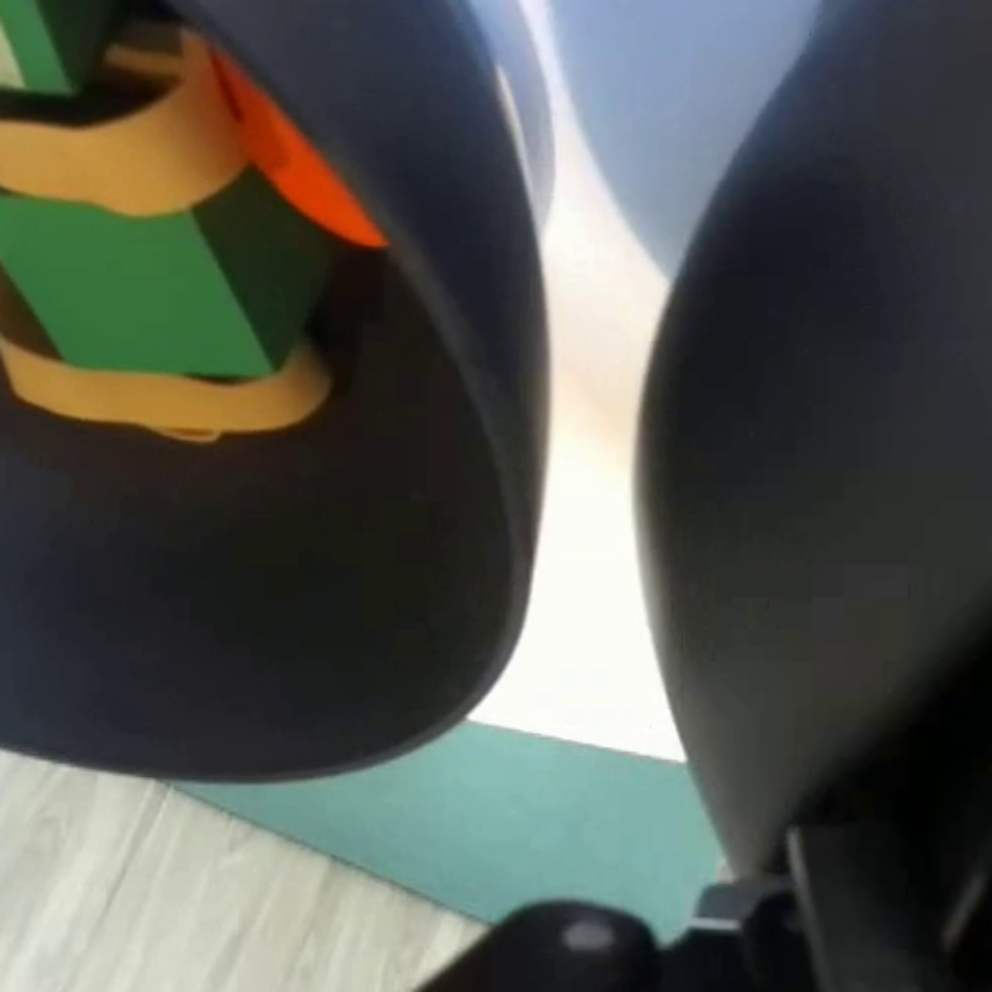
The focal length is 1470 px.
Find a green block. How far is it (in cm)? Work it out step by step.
Location: (179, 291)
Endpoints: (18, 292), (330, 267)
Span in the image = sqrt((330 - 18)^2 + (292 - 267)^2) = 313 px
Physical span ≈ 4.3 cm
Distance from the camera = focal length * physical span / span in the image = 1470 * 4.3 / 313 = 20.2 cm
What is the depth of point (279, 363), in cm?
21.2
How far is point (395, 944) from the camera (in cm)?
140.6
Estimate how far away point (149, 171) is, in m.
0.181
